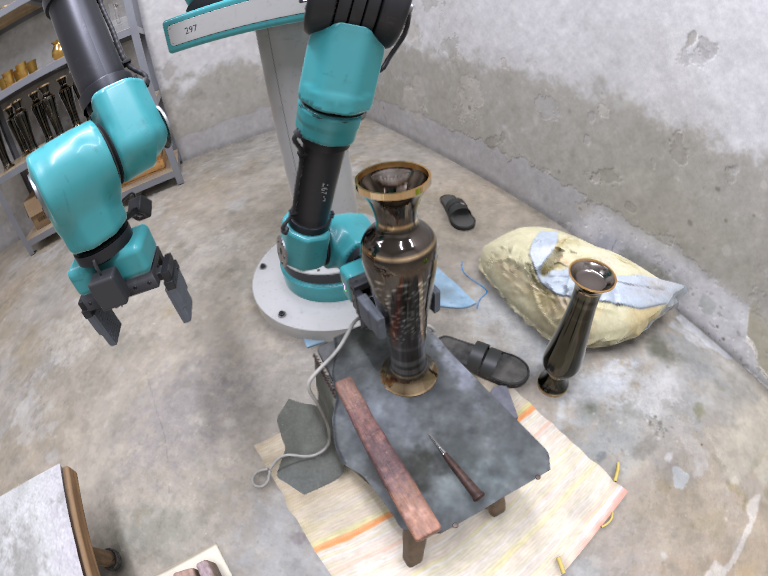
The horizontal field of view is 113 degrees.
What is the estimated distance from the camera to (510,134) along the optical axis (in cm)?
134.9

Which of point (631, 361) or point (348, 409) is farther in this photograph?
point (631, 361)

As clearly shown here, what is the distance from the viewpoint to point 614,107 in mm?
897

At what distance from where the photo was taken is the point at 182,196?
1825 mm

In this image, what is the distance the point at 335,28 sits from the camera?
12.90 inches

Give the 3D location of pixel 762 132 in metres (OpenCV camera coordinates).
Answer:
(0.856, -0.352, 0.528)

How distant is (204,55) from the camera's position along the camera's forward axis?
6.367 feet

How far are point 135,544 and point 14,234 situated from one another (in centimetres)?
255.7

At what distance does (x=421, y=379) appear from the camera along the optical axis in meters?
0.574

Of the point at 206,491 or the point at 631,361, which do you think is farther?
the point at 631,361

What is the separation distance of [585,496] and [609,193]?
0.882 metres

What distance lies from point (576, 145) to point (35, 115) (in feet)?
8.874

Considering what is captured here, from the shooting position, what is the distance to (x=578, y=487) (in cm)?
63.9

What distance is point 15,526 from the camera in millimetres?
392

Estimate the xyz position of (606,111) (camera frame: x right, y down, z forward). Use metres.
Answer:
(0.652, -0.517, 0.929)

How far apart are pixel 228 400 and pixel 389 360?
50.6 centimetres

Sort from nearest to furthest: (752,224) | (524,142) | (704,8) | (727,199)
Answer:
1. (704,8)
2. (752,224)
3. (727,199)
4. (524,142)

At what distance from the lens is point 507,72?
121.0 cm

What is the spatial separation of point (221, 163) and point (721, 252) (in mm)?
2394

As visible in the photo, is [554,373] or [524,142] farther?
[524,142]

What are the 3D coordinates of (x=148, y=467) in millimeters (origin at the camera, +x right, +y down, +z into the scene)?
(-560, 427, 739)

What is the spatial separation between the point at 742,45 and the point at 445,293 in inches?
40.82

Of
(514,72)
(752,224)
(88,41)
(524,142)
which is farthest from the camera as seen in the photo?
(524,142)
